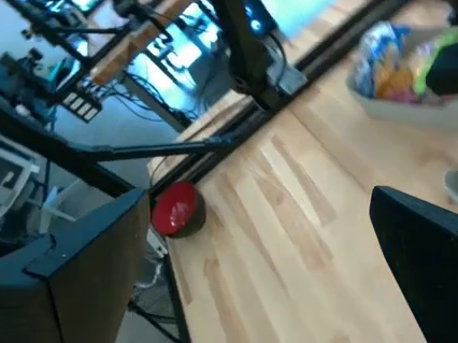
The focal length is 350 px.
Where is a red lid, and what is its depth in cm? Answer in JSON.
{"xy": [175, 206], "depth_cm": 71.2}
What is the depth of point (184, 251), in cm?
69.4
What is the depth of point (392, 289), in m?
0.45
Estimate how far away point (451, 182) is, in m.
0.43
